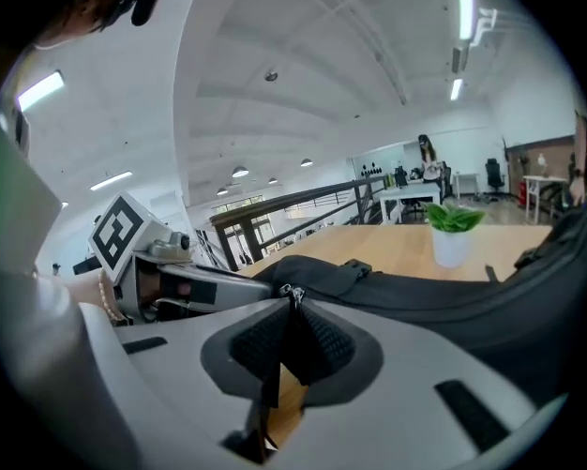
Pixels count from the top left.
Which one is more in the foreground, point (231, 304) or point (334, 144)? point (231, 304)
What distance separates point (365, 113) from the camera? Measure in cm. 405 cm
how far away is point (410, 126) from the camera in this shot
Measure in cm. 322 cm
